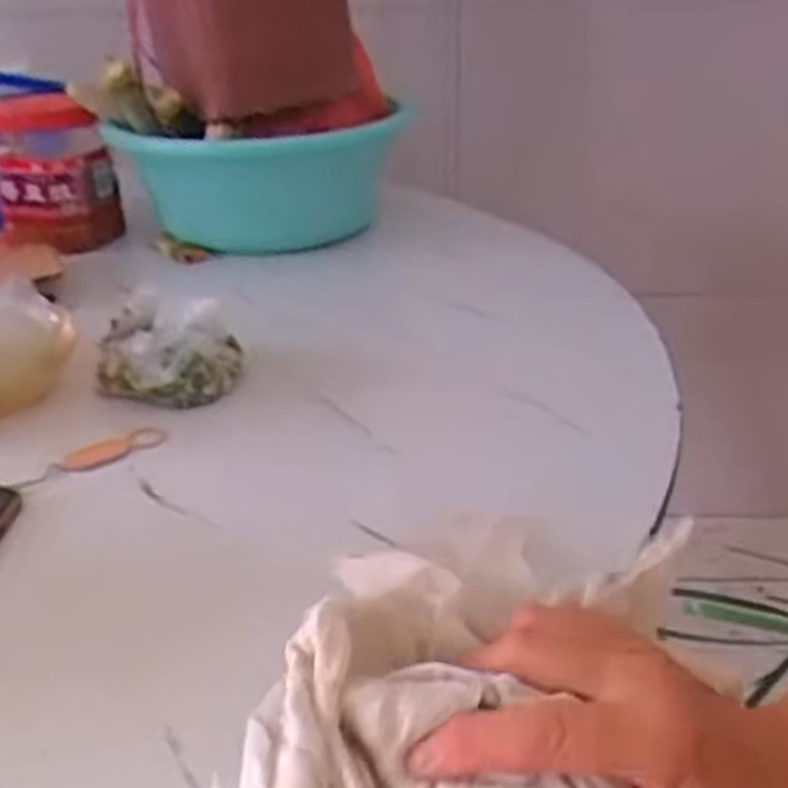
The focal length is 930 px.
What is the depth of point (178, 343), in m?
0.587
